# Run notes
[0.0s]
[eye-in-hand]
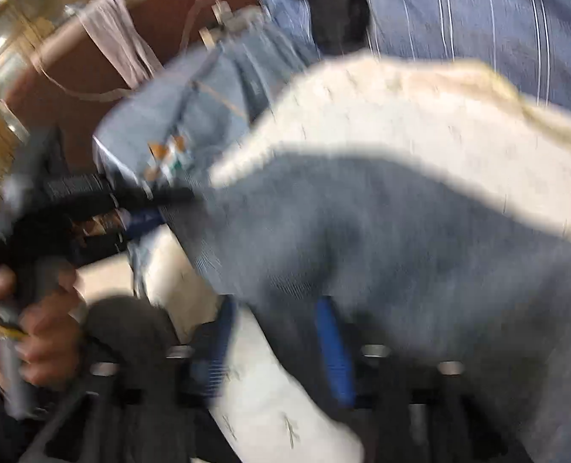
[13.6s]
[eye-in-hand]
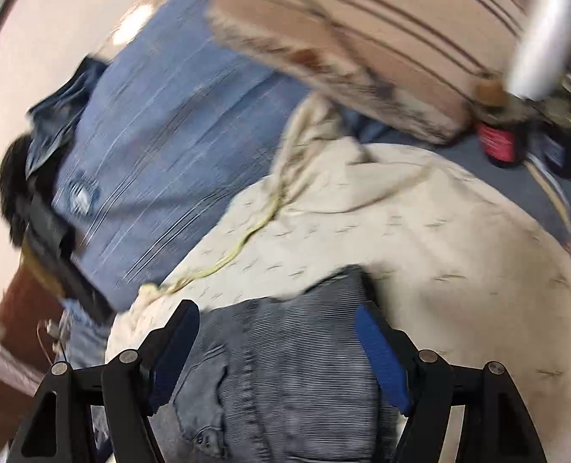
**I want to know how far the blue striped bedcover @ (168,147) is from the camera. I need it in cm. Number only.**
42.4

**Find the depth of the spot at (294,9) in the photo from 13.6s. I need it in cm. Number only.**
17.9

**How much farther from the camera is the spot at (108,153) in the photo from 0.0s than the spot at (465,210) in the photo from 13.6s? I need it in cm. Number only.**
19.4

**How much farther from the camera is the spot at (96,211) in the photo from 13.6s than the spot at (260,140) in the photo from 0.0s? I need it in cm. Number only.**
12.6

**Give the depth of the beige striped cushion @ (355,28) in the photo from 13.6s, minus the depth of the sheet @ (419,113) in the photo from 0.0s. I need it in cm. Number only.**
-9.2

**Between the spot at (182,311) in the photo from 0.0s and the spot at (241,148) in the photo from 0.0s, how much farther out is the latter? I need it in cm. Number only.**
14.4

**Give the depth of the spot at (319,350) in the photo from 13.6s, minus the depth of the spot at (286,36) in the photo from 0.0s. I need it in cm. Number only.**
-28.8

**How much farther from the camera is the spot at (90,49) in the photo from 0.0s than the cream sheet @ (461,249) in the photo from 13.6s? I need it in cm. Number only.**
29.7

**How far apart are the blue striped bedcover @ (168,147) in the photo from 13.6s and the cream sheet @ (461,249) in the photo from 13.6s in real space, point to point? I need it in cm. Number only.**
46.2

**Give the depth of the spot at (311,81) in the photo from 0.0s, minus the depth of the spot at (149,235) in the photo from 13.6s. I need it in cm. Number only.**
-10.0

